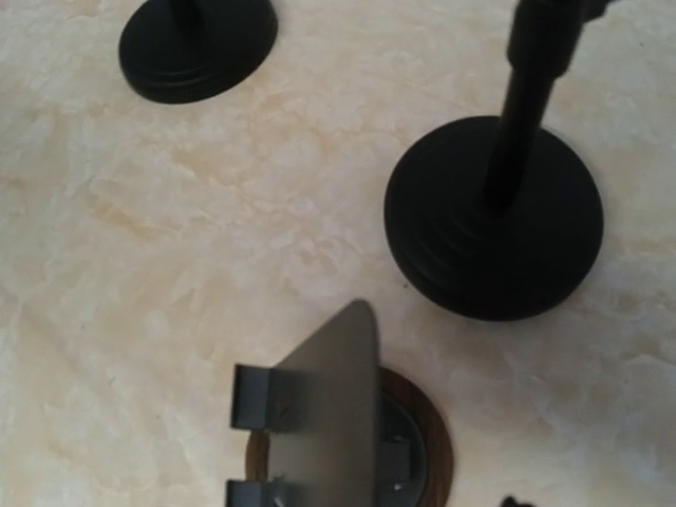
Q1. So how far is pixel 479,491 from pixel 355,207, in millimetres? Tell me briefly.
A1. 155 millimetres

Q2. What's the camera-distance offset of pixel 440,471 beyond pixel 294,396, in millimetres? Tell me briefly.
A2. 59 millimetres more distance.

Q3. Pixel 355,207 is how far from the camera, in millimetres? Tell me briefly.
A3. Roughly 288 millimetres.

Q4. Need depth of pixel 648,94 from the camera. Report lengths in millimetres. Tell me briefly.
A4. About 293 millimetres from the camera.

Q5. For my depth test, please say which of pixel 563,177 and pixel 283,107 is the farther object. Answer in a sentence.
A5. I'd go with pixel 283,107.

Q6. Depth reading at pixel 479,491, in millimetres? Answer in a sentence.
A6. That's 224 millimetres.

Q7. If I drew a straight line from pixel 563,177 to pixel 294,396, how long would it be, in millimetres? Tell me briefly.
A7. 182 millimetres or so.

